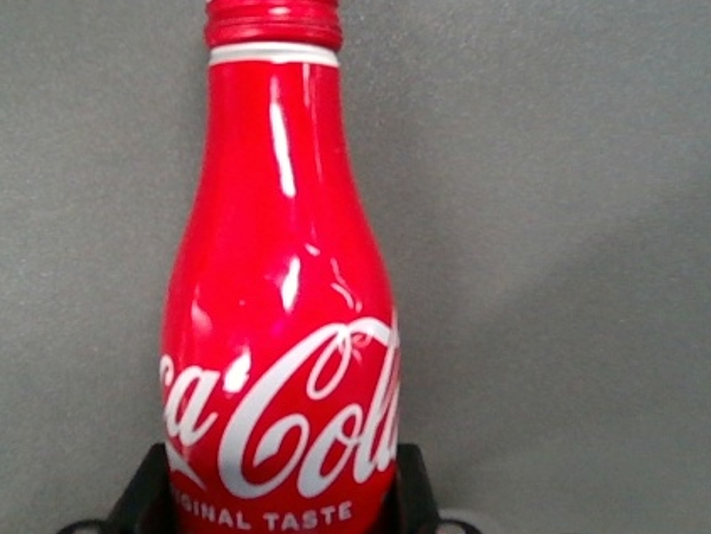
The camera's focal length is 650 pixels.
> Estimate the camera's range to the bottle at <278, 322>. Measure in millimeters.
117mm
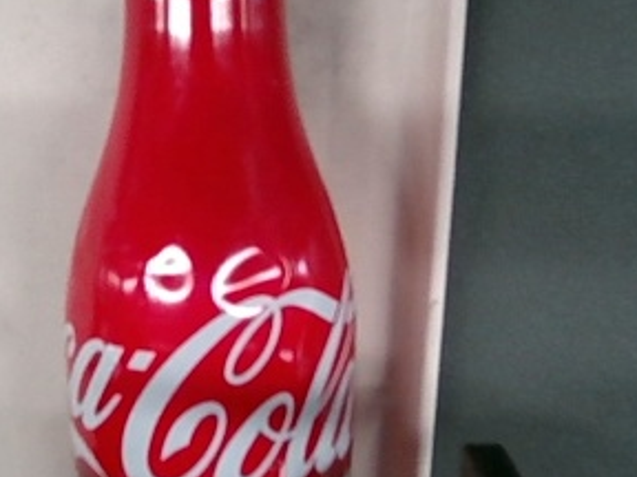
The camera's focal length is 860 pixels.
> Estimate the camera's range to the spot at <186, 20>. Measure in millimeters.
137mm
